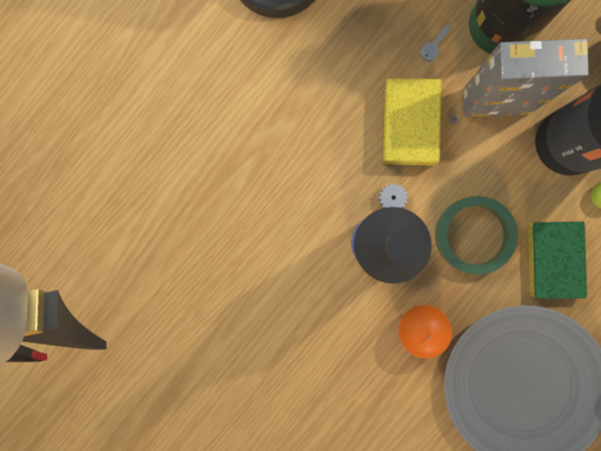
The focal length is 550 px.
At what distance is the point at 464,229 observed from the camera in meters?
0.722

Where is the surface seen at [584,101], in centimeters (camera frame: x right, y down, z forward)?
(30.0, -13.2, 58.3)

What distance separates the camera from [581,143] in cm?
59.3

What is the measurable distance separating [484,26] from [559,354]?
1.388 feet

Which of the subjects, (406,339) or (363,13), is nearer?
(406,339)

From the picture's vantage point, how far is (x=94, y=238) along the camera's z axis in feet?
2.494

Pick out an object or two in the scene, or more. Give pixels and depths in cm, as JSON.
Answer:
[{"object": "box", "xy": [524, 77], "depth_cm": 55.0}, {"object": "sponge", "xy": [412, 122], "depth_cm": 69.3}, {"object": "key", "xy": [433, 46], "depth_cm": 72.7}]

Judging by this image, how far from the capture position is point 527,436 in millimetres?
704

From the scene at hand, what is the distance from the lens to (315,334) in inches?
28.91

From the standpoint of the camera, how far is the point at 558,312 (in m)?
0.690

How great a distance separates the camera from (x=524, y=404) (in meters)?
0.708

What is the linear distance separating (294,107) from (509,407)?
48.1 cm

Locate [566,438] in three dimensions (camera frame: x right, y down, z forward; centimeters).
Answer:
(33.4, 26.8, 69.4)

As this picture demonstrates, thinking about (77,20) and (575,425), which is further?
(77,20)

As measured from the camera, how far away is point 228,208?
2.450ft

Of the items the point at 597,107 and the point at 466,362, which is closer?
the point at 597,107

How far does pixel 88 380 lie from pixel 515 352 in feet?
1.878

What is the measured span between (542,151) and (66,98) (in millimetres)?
642
